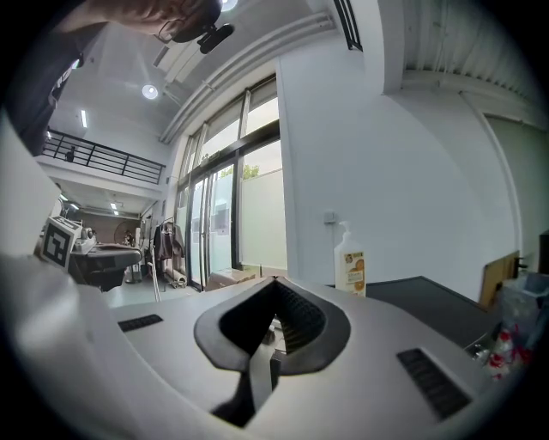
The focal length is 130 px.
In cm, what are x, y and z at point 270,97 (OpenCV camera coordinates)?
(-13.7, -236.8, 209.0)

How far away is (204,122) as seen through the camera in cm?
332.0

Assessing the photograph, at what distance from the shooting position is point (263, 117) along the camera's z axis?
6.765 feet

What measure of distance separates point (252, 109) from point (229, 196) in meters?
1.95

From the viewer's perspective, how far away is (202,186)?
2629 millimetres

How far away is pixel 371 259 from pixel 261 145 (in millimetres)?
2091

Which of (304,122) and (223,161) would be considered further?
(223,161)

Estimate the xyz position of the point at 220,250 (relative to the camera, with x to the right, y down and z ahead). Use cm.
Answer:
(-98.7, 60.5, 209.3)

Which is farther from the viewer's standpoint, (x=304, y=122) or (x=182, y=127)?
(x=182, y=127)

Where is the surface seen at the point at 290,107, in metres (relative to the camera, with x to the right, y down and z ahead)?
(0.160, -1.326, 1.337)

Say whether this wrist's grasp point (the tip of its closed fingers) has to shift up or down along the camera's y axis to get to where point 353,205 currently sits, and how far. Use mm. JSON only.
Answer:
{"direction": "up", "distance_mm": 126}

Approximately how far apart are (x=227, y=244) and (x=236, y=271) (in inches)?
23.67

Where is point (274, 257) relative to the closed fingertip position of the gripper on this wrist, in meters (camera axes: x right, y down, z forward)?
(-0.023, 0.459, 1.436)

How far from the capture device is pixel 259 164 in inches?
75.89

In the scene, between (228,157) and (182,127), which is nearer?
(228,157)

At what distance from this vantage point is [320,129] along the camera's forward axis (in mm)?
1115

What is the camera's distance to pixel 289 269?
1079 millimetres

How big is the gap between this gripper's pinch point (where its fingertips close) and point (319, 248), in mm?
980

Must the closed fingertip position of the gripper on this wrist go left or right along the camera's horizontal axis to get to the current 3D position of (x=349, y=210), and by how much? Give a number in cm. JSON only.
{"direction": "right", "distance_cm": 56.1}

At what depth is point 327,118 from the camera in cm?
109.0

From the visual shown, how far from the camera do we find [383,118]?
817 mm

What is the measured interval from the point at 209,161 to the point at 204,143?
1273mm

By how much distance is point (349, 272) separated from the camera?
388mm

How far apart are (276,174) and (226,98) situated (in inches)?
125.68

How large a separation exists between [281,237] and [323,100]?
165.1 cm

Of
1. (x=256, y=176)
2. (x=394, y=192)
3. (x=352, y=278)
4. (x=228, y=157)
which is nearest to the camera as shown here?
(x=352, y=278)

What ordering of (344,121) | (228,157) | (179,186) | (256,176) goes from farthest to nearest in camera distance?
(179,186) → (228,157) → (256,176) → (344,121)
